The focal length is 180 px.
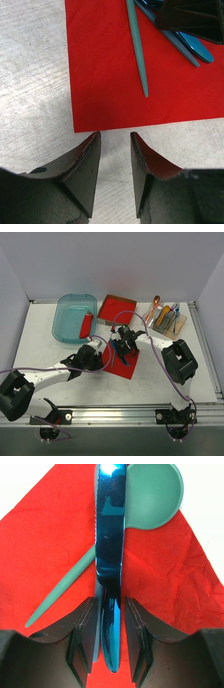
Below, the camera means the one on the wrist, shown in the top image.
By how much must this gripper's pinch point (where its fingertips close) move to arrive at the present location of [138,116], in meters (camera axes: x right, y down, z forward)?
(0.026, -0.014, 0.053)

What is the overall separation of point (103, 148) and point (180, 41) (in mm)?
148

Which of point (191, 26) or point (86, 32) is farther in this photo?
point (86, 32)

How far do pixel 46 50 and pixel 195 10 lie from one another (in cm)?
13.6

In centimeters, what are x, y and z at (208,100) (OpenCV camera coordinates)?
(12.2, -1.4, 22.3)

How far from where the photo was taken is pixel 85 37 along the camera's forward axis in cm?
18.3

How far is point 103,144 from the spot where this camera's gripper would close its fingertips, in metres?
0.051

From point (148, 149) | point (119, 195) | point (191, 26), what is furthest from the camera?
point (119, 195)

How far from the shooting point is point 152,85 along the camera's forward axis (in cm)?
20.3

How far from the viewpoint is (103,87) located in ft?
0.626

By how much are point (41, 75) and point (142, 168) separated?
5.55 inches

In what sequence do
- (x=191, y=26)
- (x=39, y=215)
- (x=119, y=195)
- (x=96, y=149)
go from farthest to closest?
1. (x=119, y=195)
2. (x=191, y=26)
3. (x=96, y=149)
4. (x=39, y=215)

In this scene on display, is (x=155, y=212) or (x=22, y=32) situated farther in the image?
(x=22, y=32)

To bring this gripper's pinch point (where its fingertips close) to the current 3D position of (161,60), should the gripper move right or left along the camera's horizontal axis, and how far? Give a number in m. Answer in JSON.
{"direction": "right", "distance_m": 0.052}

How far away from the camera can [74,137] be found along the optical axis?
189 millimetres

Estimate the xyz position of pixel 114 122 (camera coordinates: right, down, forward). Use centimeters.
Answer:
(0.2, 1.1, 19.6)

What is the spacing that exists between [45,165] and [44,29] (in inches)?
5.55

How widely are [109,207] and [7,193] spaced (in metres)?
0.193

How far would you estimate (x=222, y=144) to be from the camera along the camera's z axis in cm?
23.7

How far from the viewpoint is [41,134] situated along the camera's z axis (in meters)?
0.181

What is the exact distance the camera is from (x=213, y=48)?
219 mm

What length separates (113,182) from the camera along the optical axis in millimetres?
203

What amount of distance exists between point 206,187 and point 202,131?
0.726 feet

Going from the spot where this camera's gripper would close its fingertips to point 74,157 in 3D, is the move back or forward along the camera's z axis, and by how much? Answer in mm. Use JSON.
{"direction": "back", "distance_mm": 58}

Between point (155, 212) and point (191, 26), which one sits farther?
point (191, 26)

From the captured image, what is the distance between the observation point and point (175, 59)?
0.680 feet

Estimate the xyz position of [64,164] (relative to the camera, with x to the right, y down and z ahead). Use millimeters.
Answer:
(-20, 23, 81)
